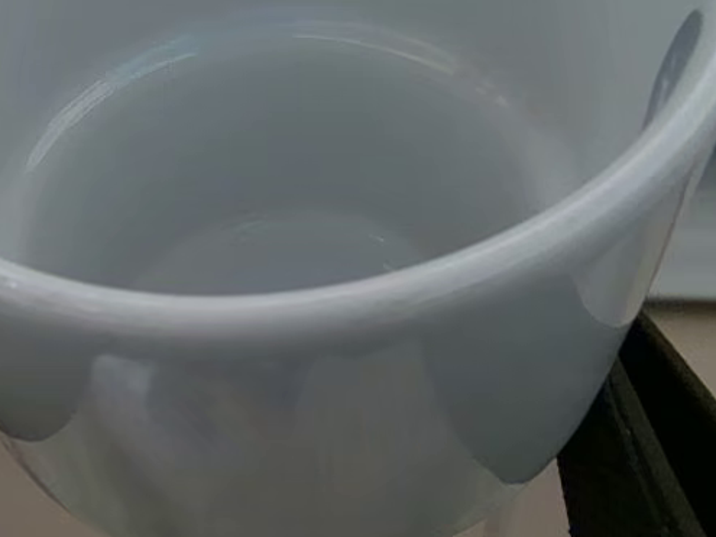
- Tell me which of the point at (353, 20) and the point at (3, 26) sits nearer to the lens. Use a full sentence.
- Checking the point at (353, 20) against the point at (3, 26), the one with less depth is the point at (3, 26).
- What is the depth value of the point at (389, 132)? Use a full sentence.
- Looking through the camera, the point at (389, 132) is about 13.7 centimetres away.
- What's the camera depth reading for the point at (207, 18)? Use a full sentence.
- The scene depth at the point at (207, 18) is 13.2 centimetres.
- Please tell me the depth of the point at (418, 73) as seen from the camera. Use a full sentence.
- The point at (418, 73) sits 13.4 centimetres from the camera.
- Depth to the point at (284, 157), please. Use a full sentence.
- The picture puts the point at (284, 157) at a depth of 14.0 centimetres.
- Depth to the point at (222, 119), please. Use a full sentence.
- The picture puts the point at (222, 119) at a depth of 13.7 centimetres.
